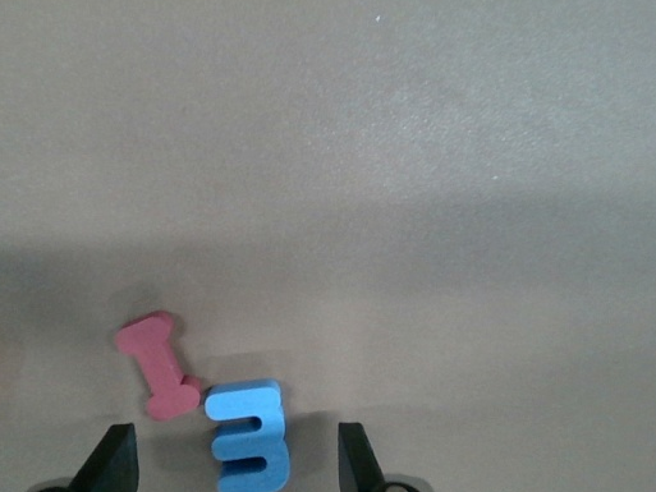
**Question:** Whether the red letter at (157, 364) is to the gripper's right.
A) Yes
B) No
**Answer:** B

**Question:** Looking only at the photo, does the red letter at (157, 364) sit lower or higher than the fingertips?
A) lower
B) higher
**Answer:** B

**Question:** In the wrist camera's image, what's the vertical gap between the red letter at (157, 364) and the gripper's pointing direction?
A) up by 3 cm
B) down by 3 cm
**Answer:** A

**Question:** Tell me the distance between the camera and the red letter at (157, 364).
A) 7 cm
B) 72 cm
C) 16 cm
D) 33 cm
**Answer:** C

